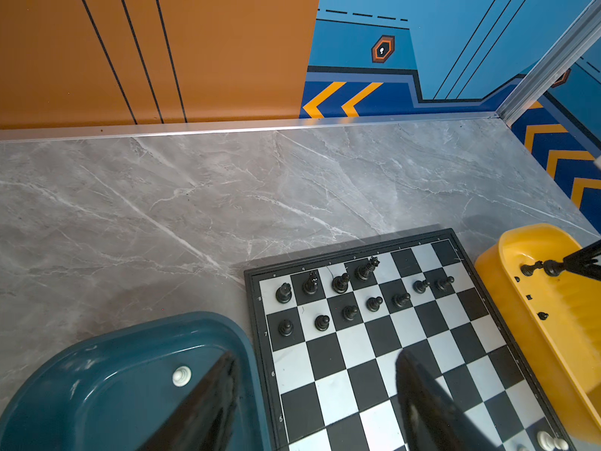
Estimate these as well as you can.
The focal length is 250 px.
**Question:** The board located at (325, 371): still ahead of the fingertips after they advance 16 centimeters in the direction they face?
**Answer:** No

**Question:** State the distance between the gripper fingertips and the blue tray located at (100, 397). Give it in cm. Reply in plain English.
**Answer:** Measured from the fingertips, the blue tray is 25.2 centimeters away.

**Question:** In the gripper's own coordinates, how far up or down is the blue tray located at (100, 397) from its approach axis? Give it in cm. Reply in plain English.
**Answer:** The up/down move of the end effector in its own frame that lines it up with the blue tray located at (100, 397) is 14.4 centimeters down.

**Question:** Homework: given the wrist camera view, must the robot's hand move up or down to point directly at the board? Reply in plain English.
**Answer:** In my own camera frame, to point at the board I have to go down.

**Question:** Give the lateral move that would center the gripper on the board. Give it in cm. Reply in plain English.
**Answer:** Seen from the wrist camera, the board is offset from the fingertips by 1.0 centimeters to the right.

